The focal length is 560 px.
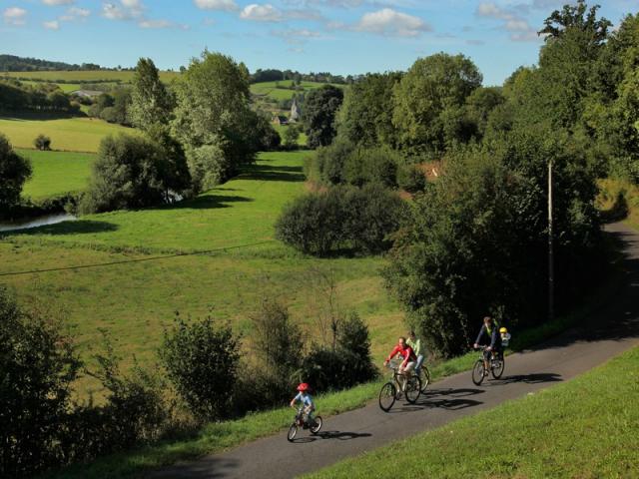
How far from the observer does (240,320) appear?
30.3 m

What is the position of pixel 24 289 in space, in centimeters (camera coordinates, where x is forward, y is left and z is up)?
(3494, 1848, -316)

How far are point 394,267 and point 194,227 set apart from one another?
38006mm

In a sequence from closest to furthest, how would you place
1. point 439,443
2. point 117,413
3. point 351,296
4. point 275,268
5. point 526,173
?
point 439,443 < point 117,413 < point 526,173 < point 351,296 < point 275,268

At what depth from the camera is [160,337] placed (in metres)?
28.0

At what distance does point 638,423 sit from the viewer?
1064 centimetres

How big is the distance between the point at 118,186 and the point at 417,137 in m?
36.9

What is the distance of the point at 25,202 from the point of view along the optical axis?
68625 millimetres

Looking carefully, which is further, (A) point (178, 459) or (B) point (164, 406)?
(B) point (164, 406)

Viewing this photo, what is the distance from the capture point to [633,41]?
4225 centimetres

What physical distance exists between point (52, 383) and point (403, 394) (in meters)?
9.51

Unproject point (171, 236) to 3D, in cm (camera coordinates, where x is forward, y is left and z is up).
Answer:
(5294, 1407, 33)

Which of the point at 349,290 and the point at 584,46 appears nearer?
the point at 349,290

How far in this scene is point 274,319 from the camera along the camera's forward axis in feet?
60.1

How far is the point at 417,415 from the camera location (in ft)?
50.5

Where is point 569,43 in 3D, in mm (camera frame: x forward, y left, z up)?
(53438, -23961, 18796)

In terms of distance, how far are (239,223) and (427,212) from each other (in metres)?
38.4

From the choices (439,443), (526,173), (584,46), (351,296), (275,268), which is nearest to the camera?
(439,443)

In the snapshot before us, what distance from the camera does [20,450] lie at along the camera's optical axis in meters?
12.9

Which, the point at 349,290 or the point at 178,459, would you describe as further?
the point at 349,290

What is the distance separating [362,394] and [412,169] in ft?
166

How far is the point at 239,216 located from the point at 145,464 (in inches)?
1992

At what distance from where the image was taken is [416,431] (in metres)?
14.2
